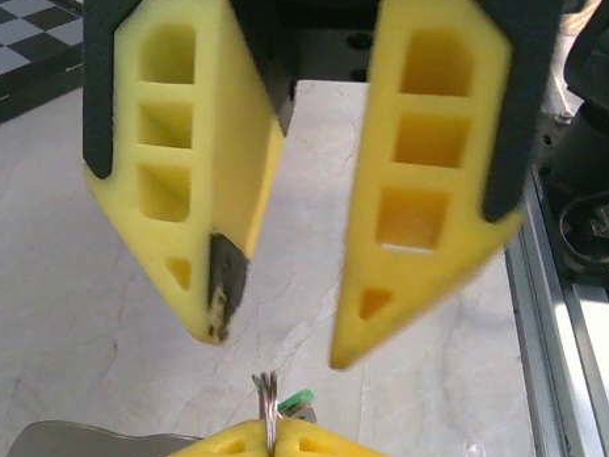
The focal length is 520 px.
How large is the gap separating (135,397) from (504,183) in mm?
244

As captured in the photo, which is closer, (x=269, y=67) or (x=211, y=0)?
(x=211, y=0)

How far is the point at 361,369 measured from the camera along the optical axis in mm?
293

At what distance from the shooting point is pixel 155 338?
0.967 feet

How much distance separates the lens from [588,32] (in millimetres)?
343

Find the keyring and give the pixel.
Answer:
(268, 395)

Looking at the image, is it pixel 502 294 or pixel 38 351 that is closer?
pixel 38 351

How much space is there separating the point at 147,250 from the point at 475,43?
63 mm

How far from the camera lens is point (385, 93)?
3.17 inches

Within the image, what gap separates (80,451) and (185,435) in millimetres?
51

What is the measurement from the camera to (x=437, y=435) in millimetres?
271

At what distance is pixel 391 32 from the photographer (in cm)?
8.0

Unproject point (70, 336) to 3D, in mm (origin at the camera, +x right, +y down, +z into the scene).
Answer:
(-137, 63, 289)

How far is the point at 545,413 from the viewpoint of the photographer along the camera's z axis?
0.289 meters

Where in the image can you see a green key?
(299, 399)

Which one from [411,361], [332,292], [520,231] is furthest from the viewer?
[520,231]

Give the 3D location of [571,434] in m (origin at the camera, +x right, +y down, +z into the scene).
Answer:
(0.144, 0.111, 0.281)

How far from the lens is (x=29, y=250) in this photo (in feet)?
1.088

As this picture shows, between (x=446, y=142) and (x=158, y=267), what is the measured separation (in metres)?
0.053
